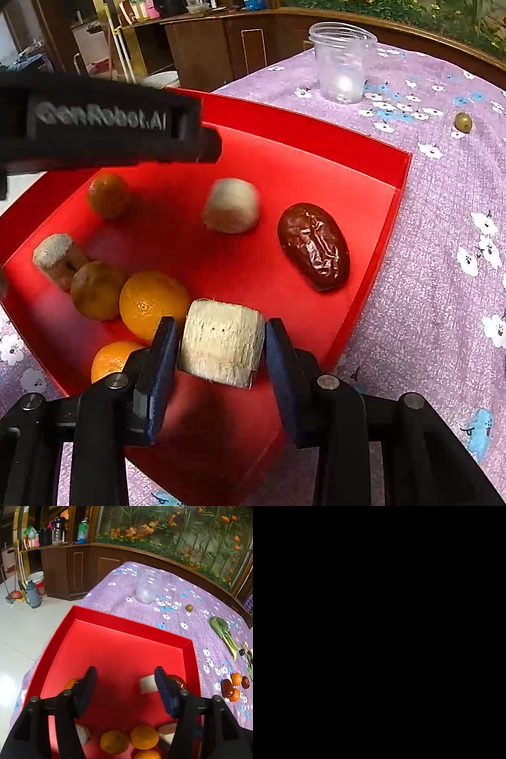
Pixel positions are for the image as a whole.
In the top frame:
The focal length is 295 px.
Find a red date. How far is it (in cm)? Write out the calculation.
Location: (314, 245)
Endpoints: (292, 264), (340, 227)
Span in pixels = √((340 - 292)² + (264 - 227)²) = 61 px
Physical span ≈ 3.2 cm
Depth = focal length × physical span / span in pixels = 295 × 3.2 / 61 = 15.5 cm
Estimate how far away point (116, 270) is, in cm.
15.1
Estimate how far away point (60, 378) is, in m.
0.12
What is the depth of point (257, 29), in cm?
109.9
